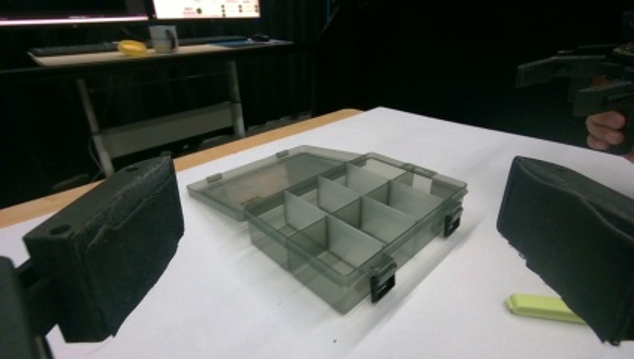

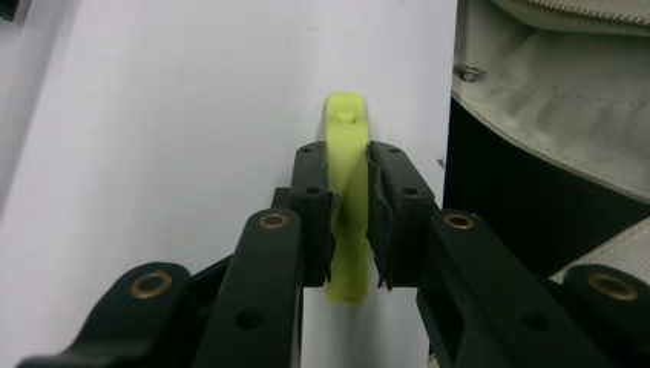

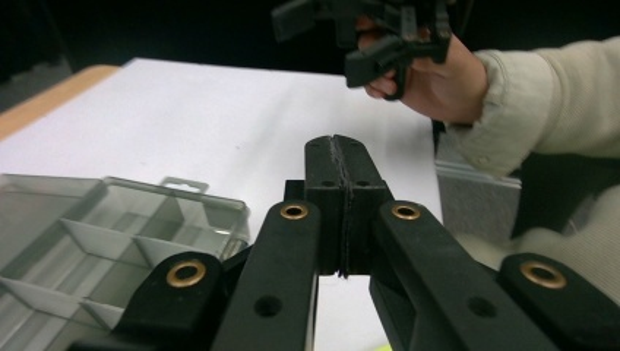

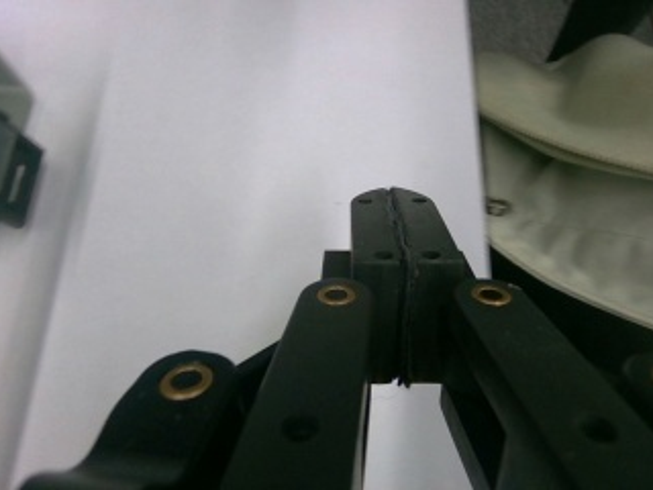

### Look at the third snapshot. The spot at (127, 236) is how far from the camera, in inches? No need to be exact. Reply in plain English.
Roughly 9 inches.

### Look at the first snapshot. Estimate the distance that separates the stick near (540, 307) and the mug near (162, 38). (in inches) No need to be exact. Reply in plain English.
It's about 57 inches.

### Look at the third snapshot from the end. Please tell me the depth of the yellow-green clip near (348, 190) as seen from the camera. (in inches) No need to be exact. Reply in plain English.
The yellow-green clip near (348, 190) sits about 4 inches away.

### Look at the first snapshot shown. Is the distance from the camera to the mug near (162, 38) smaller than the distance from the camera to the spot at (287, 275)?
no

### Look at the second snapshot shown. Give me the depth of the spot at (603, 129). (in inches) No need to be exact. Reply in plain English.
Somewhere near 6 inches.

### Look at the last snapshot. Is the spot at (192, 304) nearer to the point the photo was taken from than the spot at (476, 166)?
yes

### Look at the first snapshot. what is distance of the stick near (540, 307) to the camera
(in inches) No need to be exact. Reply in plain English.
It's roughly 9 inches from the lens.

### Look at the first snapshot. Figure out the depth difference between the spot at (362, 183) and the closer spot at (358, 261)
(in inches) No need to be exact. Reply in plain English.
Estimated 4 inches.

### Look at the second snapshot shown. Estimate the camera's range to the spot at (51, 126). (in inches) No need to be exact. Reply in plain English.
The depth is 4 inches.

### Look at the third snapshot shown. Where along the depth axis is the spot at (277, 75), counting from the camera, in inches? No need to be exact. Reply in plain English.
Looks like 21 inches.

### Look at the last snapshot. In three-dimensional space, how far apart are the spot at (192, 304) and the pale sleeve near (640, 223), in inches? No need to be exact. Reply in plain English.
The distance is about 7 inches.

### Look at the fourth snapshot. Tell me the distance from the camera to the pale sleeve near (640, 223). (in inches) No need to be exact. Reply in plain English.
The camera is 7 inches from the pale sleeve near (640, 223).

